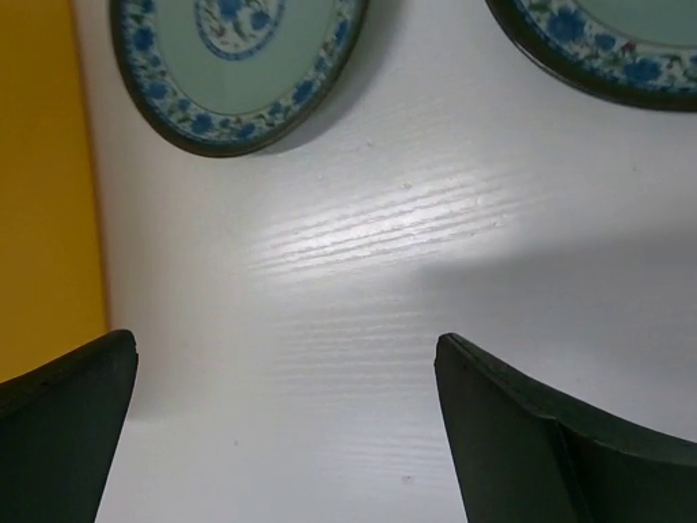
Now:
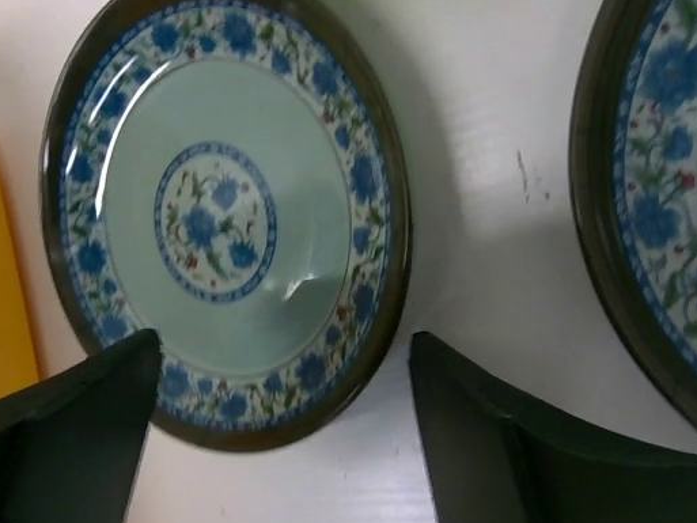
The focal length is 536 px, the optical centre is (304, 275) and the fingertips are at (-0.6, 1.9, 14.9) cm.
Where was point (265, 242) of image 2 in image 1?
[277, 7]
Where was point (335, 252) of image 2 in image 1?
[324, 6]
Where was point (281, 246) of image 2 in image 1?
[288, 8]
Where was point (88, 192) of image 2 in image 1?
out of view
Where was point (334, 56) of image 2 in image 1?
out of view
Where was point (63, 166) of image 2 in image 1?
out of view
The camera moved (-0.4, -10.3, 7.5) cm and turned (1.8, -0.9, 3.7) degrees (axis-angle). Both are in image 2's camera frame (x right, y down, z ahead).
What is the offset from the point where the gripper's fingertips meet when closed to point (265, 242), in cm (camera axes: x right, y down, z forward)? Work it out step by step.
In image 1: (277, 7)
Lens distortion: small
With the camera's turn undone = (277, 7) rotated by (-1.8, 0.9, -3.7) degrees = (269, 30)
Disparity in y = 30 - 242 = -212 px
Pixels from centre = 30 - 275 = -245 px
Depth = (focal length · move down - pixels from centre · move ahead) / disparity = (536 · (-10.3) - (-245) · 7.5) / (-212) = (-5520.8 - (-1837.5)) / (-212) = -3683.3 / (-212) = 17.4 cm
Right of the camera = (x - centre x) · depth / focal length = (265 - 304) · 17.4 / 536 = -1.3 cm
Down from the camera = (y - centre y) · depth / focal length = (242 - 275) · 17.4 / 536 = -1.1 cm
Offset = (right, down, depth) - fingertips = (-1.3, -1.1, 17.4) - (-0.6, 1.9, 14.9) = (-0.7, -3.0, 2.5) cm
If I closed now, would that point be between the fingertips? no
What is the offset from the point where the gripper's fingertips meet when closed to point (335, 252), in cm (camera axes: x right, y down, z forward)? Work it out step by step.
In image 1: (324, 6)
Lens distortion: small
With the camera's turn undone = (324, 6) rotated by (-1.8, 0.9, -3.7) degrees = (315, 26)
Disparity in y = 26 - 252 = -226 px
Pixels from centre = 26 - 275 = -249 px
Depth = (focal length · move down - pixels from centre · move ahead) / disparity = (536 · (-10.3) - (-249) · 7.5) / (-226) = (-5520.8 - (-1867.5)) / (-226) = -3653.3 / (-226) = 16.2 cm
Right of the camera = (x - centre x) · depth / focal length = (335 - 304) · 16.2 / 536 = 0.9 cm
Down from the camera = (y - centre y) · depth / focal length = (252 - 275) · 16.2 / 536 = -0.7 cm
Offset = (right, down, depth) - fingertips = (0.9, -0.7, 16.2) - (-0.6, 1.9, 14.9) = (1.5, -2.6, 1.3) cm
If I closed now, would that point be between the fingertips? no
